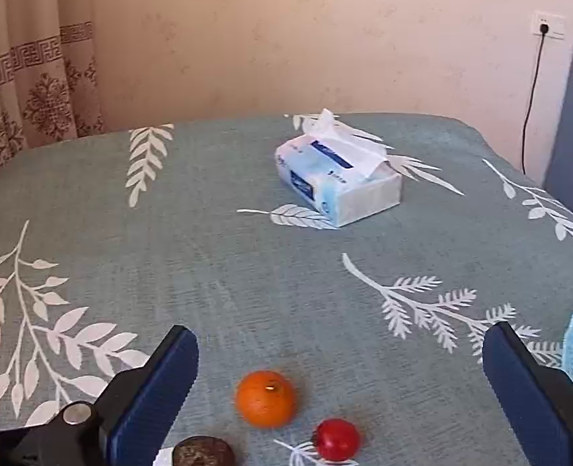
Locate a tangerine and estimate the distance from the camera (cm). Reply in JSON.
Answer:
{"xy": [266, 398], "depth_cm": 24.0}

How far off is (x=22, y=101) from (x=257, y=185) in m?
0.582

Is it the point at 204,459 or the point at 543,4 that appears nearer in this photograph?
the point at 204,459

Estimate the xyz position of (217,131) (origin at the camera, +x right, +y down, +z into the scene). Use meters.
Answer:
(-0.101, -0.143, 0.561)

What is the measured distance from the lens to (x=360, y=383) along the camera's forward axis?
0.913ft

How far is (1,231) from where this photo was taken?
408 millimetres

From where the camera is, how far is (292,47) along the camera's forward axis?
3.627ft

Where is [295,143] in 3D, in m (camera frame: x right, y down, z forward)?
(0.009, -0.107, 0.480)

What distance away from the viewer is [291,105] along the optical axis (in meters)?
1.206

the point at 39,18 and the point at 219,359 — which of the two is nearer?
the point at 219,359

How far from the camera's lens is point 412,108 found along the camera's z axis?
1.267 metres

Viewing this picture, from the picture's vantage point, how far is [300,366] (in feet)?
0.962

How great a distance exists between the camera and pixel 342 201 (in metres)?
0.406

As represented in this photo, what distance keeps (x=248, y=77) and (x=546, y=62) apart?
1.113 m

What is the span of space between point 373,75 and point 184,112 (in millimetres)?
596

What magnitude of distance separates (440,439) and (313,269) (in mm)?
191

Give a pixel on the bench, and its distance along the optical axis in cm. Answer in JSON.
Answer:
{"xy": [226, 258], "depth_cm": 38.5}

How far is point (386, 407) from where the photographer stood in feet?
0.855

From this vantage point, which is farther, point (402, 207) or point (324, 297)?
point (402, 207)
